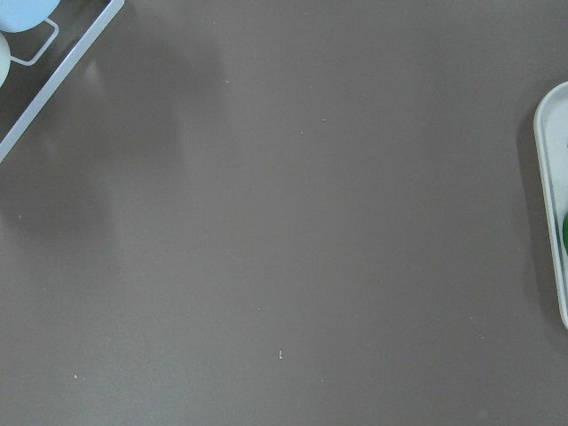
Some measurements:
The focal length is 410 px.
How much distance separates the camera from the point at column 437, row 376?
353 mm
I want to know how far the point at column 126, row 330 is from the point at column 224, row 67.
247 mm
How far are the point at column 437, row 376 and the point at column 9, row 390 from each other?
383 mm
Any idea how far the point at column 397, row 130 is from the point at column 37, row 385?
392 mm
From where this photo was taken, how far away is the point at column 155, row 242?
364 mm
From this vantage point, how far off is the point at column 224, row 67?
358 mm
